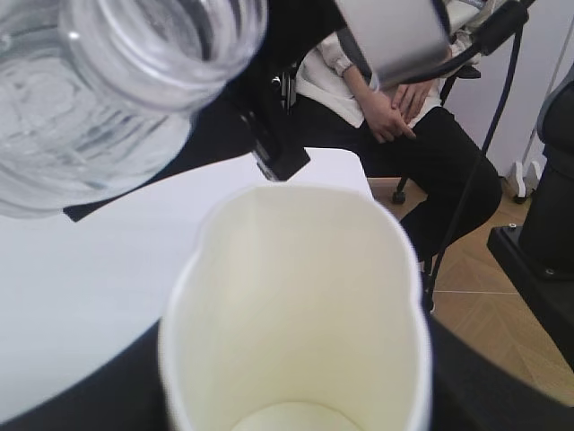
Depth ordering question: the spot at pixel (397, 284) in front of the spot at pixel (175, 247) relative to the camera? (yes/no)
Yes.

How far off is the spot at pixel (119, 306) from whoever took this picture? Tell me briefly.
37.8 centimeters, roughly.

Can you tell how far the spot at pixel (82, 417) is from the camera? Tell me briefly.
Approximately 6.4 centimeters.

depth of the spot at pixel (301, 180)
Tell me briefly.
Depth: 58.4 centimeters.

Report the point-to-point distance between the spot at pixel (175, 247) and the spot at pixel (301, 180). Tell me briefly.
Straight line: 20.3 centimeters.

